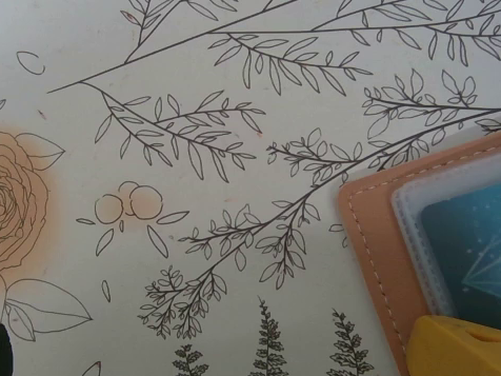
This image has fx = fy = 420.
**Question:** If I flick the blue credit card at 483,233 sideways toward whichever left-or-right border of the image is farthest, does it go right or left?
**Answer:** Left.

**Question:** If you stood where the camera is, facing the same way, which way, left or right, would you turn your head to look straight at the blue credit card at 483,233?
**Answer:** Right.

